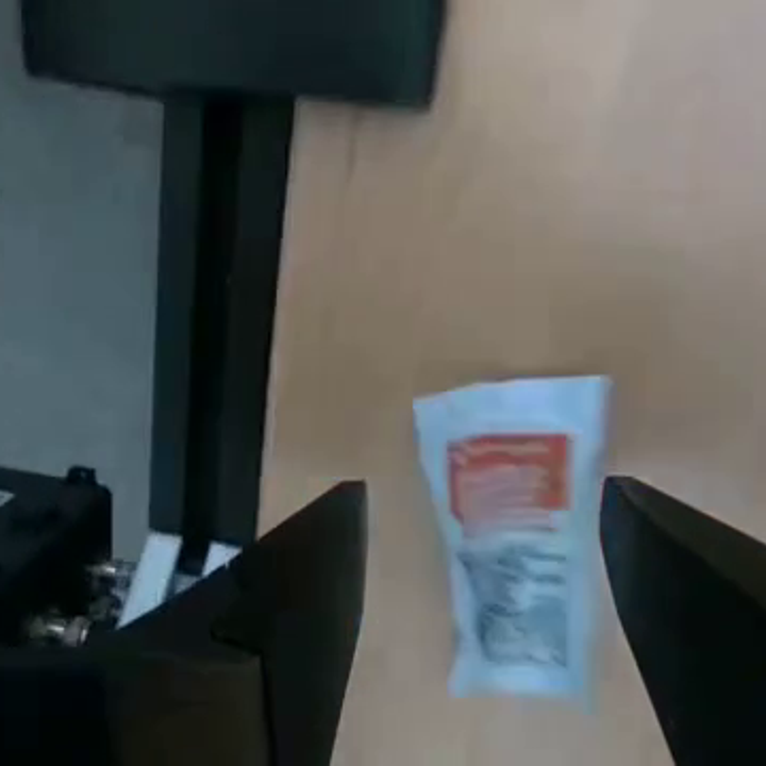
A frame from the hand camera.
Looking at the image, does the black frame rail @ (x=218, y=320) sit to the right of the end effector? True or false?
False
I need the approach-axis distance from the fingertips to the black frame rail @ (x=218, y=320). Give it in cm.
0.9cm or so.
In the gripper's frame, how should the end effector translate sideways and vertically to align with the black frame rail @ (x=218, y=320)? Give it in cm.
The gripper should go 4.2cm left and 2.7cm up.
